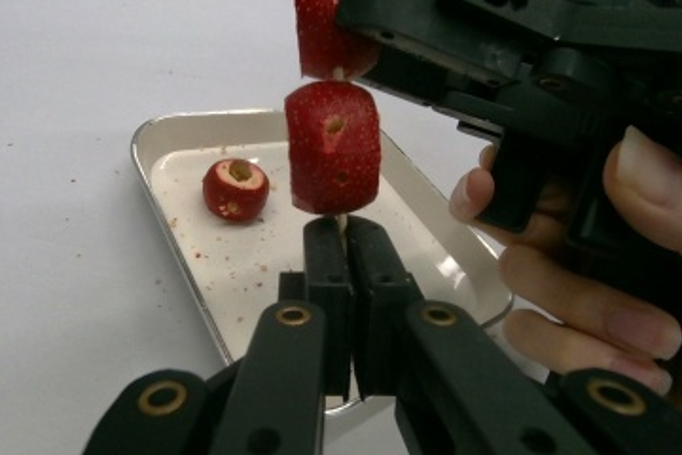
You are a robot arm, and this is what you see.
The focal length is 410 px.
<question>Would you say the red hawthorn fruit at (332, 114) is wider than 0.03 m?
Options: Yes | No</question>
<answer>No</answer>
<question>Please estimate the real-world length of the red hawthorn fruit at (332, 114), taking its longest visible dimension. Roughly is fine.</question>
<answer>0.03 m</answer>
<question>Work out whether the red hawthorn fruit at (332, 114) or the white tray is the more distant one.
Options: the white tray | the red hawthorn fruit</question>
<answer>the white tray</answer>
